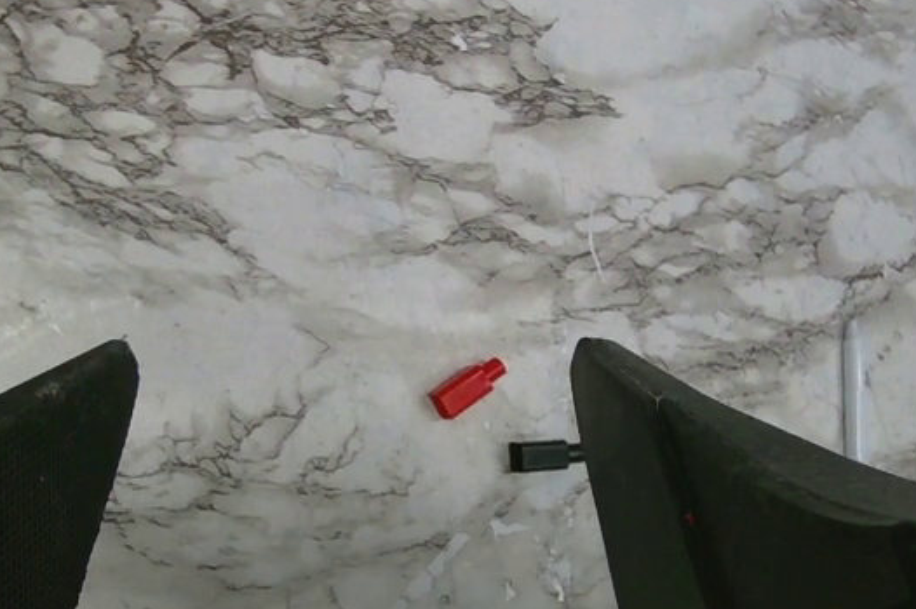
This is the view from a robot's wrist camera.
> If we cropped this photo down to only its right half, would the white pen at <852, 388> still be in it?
yes
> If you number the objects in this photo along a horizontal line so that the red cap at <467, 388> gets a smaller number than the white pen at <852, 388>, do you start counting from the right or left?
left
